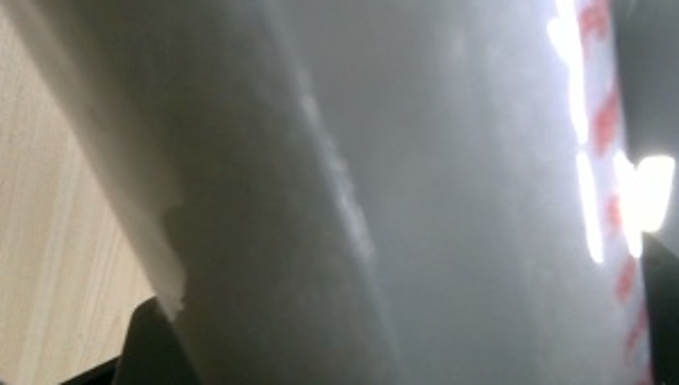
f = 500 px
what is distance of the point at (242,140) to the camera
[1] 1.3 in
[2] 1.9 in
2
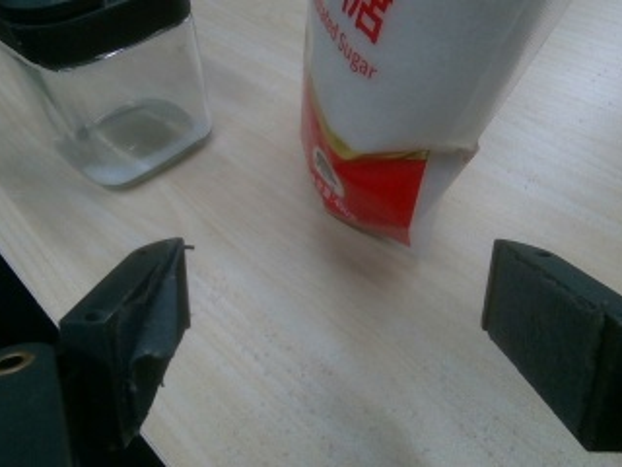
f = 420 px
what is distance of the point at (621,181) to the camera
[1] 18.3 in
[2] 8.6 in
2
